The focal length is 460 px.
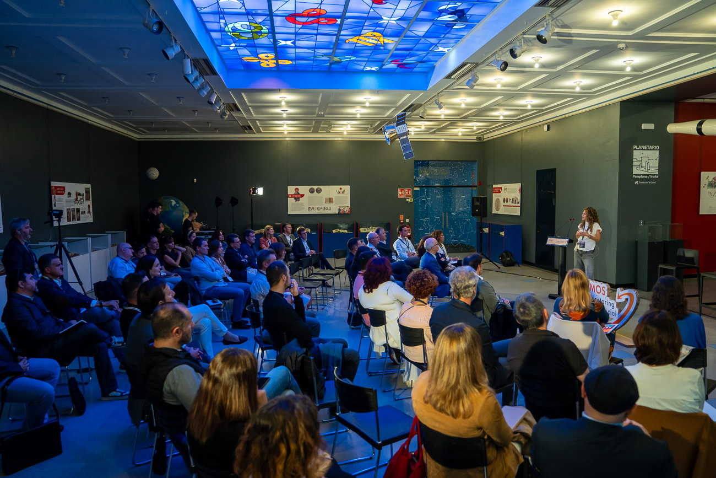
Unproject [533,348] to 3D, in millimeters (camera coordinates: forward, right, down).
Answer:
(2748, 1055, 656)

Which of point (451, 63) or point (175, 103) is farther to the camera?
point (175, 103)

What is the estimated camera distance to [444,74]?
7238 mm

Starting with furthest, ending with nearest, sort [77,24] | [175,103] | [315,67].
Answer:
[175,103], [315,67], [77,24]

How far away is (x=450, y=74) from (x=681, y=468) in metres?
6.27

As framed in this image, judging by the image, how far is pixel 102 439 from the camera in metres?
3.46

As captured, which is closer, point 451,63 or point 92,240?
point 451,63

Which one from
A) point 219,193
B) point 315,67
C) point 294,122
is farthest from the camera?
point 219,193

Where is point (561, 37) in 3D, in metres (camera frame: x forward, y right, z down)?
(5.68, 2.53, -2.51)

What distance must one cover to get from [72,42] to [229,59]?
2.33 meters

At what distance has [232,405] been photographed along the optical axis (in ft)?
6.37

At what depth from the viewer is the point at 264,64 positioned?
7648mm

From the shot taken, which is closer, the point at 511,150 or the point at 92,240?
the point at 92,240

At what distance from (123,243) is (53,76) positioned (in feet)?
10.2

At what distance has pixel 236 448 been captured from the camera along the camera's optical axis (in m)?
1.61

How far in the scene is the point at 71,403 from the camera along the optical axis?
412 centimetres

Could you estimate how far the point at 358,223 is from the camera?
1416 centimetres

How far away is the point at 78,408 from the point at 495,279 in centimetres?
819

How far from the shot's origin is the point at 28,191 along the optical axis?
7934 mm

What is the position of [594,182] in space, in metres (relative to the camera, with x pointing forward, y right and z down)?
(9.34, 4.82, -1.15)

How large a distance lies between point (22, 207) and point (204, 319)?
5317 millimetres

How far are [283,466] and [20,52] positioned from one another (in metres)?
6.85

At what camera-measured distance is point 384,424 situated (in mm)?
2748
